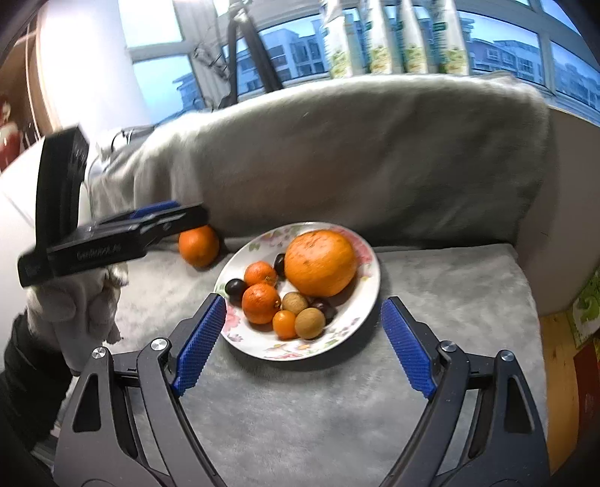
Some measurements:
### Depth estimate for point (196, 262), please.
About 30.9 cm from the camera.

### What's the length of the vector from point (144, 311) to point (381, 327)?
approx 33.1 cm

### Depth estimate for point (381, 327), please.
Maybe 19.4 cm.

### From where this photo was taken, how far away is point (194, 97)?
83.9 cm or so.

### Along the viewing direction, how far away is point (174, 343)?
Around 7.2 cm.

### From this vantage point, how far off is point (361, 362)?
Depth: 17.4 cm.

